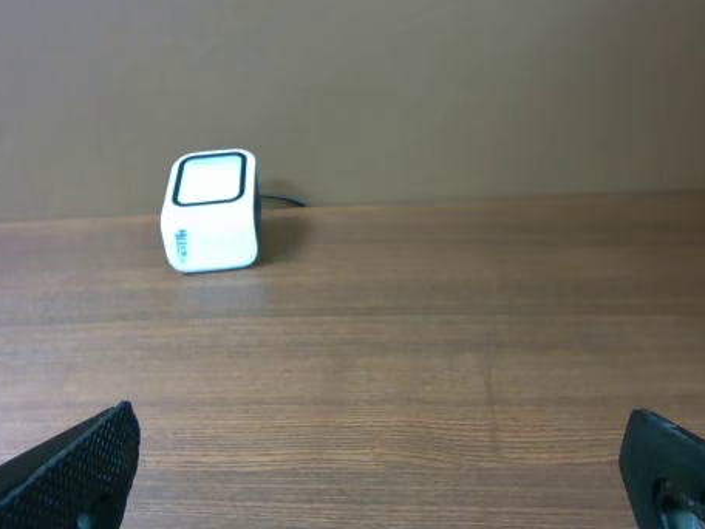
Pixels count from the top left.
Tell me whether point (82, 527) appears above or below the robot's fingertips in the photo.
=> Point (82, 527) appears below the robot's fingertips in the photo.
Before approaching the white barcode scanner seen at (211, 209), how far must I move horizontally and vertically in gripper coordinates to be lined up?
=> It's 0.167 meters left and 0.096 meters down.
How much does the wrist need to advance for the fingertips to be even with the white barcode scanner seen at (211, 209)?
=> The white barcode scanner seen at (211, 209): 0.384 meters.
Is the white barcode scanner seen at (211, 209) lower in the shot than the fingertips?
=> No.
